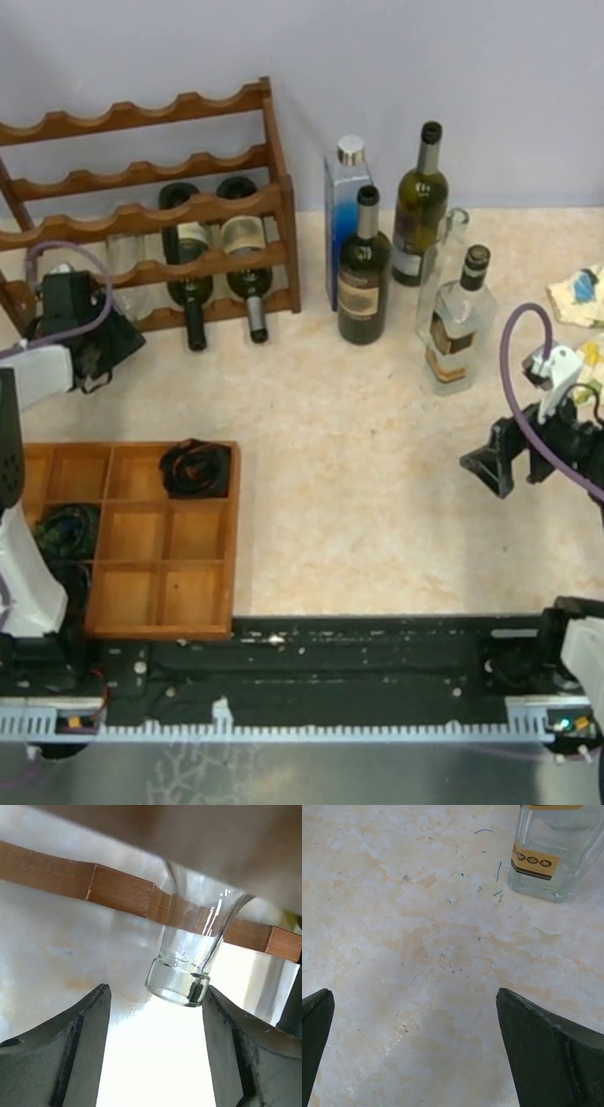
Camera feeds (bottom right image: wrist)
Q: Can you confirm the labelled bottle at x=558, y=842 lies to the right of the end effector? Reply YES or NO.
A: YES.
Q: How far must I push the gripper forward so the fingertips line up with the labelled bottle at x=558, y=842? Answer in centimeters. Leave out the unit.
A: 10.8
